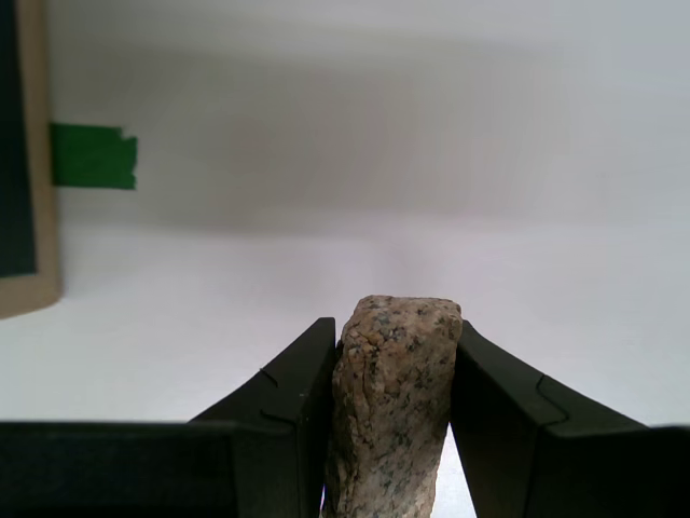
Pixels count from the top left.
Prompt: Find out if the surface at (208,226) is farther than 100 mm from the camera
Write 1 for yes and 0 for no.
Response: 1

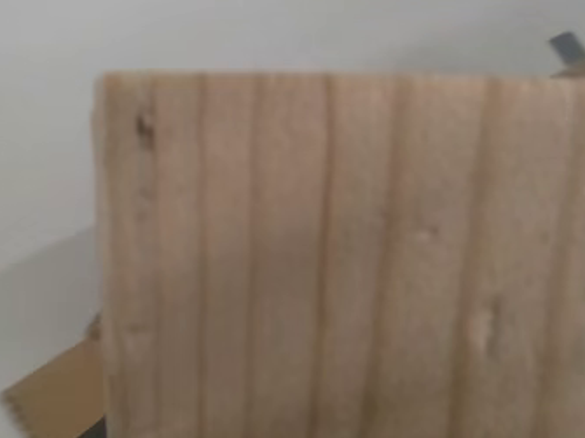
Prompt: Find out if the surface at (304,199) is farther than 24 mm from the camera
Write 1 for yes and 0 for no.
Response: 1

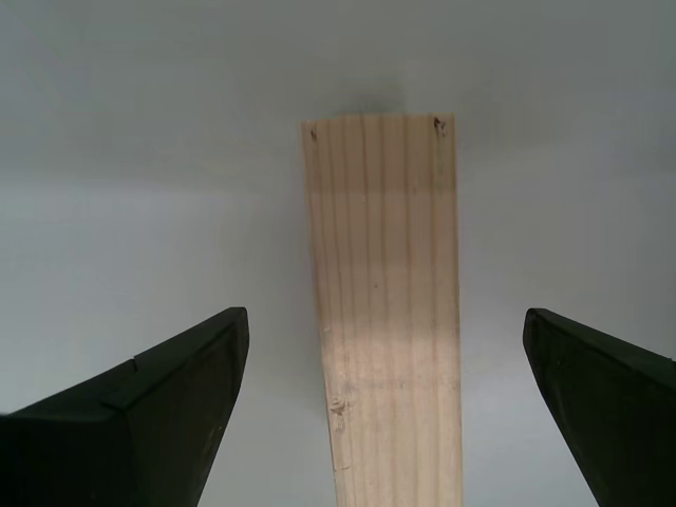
Prompt: Find out if the surface at (514,80) is farther than 67 mm from the camera
Write 1 for yes and 0 for no.
Response: 1

